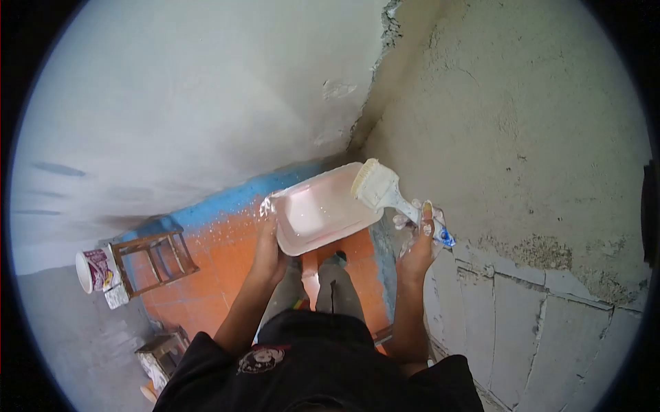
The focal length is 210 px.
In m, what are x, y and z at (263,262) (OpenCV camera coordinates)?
(-0.111, 0.077, 0.312)

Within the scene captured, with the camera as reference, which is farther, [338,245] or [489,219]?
[338,245]

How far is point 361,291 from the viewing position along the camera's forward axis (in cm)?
132.4

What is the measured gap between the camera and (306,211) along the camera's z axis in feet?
1.345

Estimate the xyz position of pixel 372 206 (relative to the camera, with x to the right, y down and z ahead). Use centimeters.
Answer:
(5.4, -1.1, 30.1)

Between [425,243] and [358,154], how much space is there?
1.058 m

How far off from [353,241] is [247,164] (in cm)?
77.5

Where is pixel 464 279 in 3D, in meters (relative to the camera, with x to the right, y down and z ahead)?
(0.452, 0.229, 0.616)

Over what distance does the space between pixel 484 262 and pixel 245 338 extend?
0.625 meters

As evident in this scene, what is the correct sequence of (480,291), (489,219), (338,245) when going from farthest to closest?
(338,245) > (480,291) > (489,219)

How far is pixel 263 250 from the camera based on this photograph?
0.309 metres

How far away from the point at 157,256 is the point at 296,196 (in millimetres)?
1580

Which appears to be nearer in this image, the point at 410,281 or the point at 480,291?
the point at 410,281

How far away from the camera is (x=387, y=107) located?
0.729 metres

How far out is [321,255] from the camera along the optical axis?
132.3 centimetres

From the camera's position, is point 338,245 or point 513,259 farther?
point 338,245

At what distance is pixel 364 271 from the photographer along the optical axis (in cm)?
132.0

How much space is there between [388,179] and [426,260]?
13.4 cm

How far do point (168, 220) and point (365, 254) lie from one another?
1530 mm

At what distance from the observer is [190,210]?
1.243 m

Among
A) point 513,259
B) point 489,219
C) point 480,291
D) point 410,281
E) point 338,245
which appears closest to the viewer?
point 410,281

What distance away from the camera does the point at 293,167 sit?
1.222 meters

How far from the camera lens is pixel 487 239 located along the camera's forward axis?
0.449 meters
